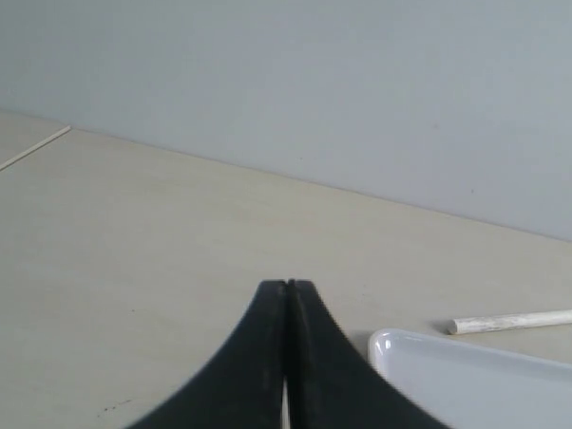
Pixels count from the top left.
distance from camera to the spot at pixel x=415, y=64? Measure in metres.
I'd estimate 0.586 metres.
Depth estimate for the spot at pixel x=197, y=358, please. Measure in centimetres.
Roughly 37.0 centimetres.
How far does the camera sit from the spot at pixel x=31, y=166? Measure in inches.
I'd say 22.9 inches.
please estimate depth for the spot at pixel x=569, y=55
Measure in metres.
It's roughly 0.557 metres from the lens.
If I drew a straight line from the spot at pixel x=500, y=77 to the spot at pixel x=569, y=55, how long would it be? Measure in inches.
~3.1 inches
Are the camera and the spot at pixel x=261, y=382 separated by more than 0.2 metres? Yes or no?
no
